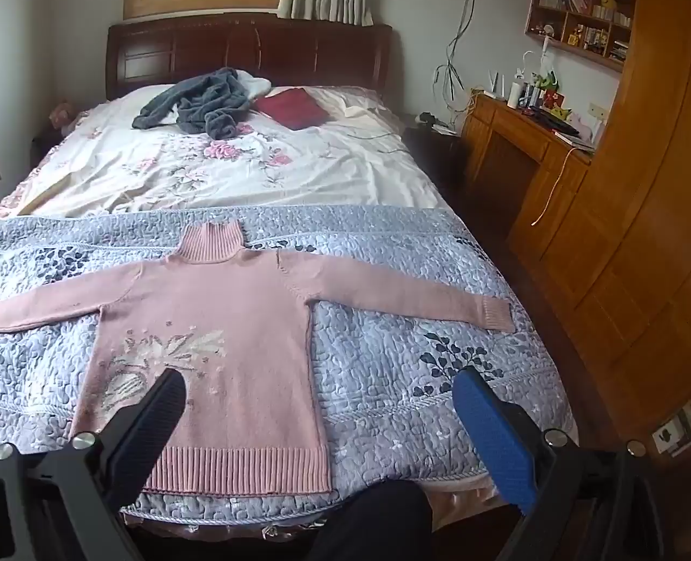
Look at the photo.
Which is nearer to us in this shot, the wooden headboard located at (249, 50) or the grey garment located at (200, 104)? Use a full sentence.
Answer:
Comparing how far the wooden headboard located at (249, 50) and the grey garment located at (200, 104) are from the camera, the nearer is the grey garment.
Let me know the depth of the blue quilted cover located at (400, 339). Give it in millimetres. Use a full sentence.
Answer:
In this image, the depth of the blue quilted cover located at (400, 339) is roughly 635 mm.
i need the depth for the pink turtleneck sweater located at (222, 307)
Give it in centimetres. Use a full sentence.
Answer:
Seen from the camera, the pink turtleneck sweater located at (222, 307) lies at a depth of 63.9 cm.
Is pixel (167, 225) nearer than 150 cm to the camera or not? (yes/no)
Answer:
yes
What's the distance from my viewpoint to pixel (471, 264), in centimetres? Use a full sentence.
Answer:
In this image, the depth of pixel (471, 264) is roughly 84.2 cm.
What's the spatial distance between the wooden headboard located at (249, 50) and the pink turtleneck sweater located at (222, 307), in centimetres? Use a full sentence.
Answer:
Measured point to point, the wooden headboard located at (249, 50) and the pink turtleneck sweater located at (222, 307) are 172.6 cm apart.
